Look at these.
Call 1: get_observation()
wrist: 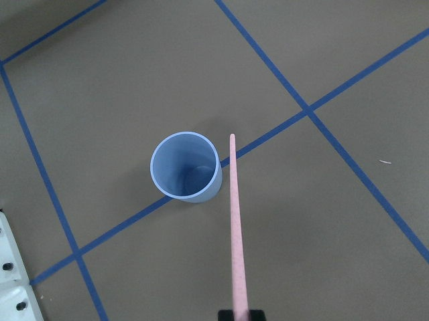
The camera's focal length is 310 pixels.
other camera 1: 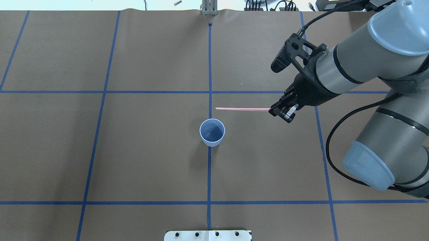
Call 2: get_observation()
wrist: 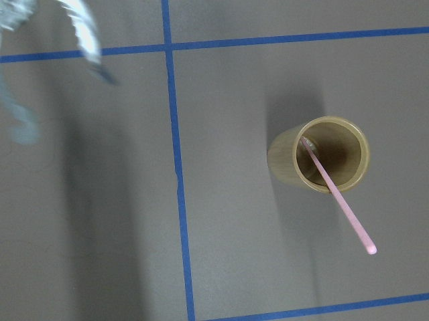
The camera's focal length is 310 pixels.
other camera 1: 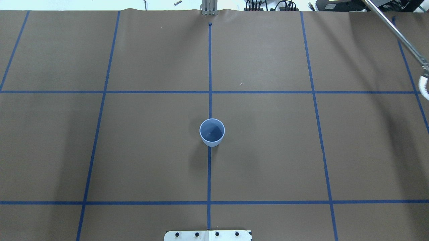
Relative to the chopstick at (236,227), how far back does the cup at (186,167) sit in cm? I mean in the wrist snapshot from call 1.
21.7
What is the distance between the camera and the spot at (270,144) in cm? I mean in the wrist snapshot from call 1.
44.6
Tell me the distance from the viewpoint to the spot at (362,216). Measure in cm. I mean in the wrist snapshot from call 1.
39.9
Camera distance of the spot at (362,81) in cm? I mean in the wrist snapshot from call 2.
45.3
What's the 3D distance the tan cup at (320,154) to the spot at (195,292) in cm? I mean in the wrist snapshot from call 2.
26.1
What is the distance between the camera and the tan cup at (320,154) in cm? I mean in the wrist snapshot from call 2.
43.1
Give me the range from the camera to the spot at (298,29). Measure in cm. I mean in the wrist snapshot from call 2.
45.0
